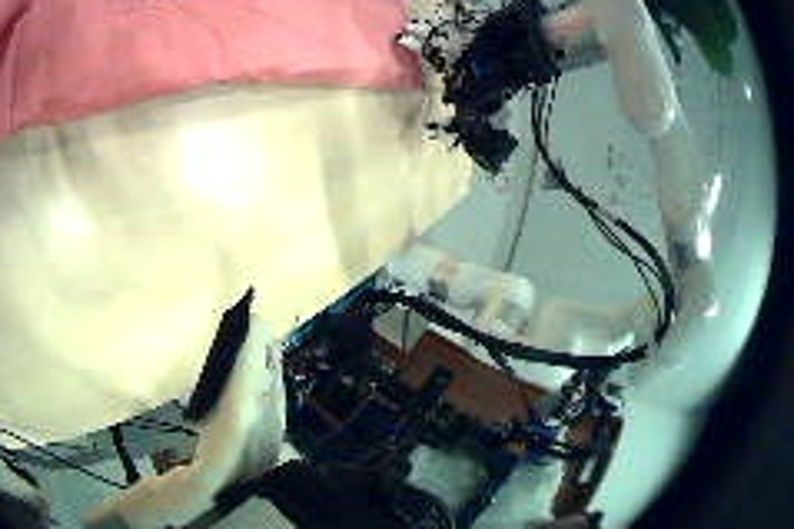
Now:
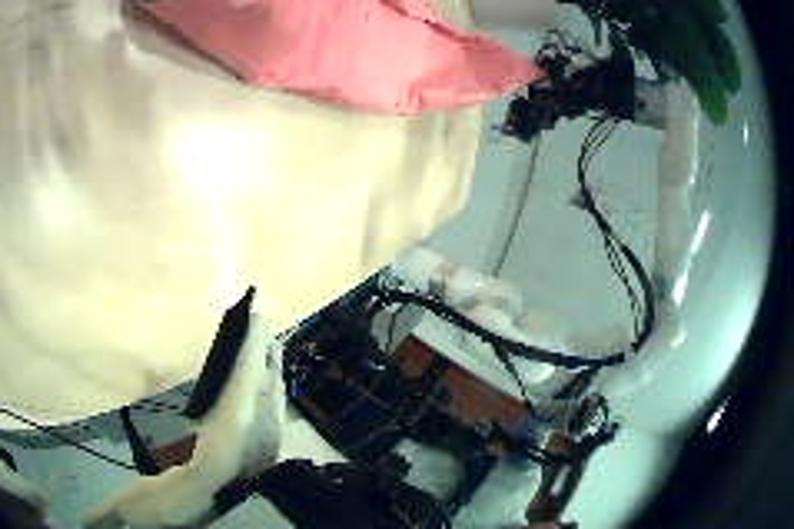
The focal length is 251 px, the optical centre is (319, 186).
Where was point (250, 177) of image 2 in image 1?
[192, 192]
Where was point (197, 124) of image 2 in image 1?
[124, 144]
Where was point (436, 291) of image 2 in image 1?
[439, 291]
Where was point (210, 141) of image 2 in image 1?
[141, 159]
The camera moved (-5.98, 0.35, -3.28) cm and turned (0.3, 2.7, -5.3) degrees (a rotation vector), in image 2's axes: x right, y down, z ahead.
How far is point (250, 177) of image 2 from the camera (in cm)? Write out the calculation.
Match in image 1: (192, 192)
Lens distortion: too large to triangulate
Estimated depth ≈ 24.4 cm
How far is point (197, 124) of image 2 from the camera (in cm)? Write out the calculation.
Match in image 1: (124, 144)
Lens distortion: too large to triangulate
Estimated depth ≈ 19.5 cm
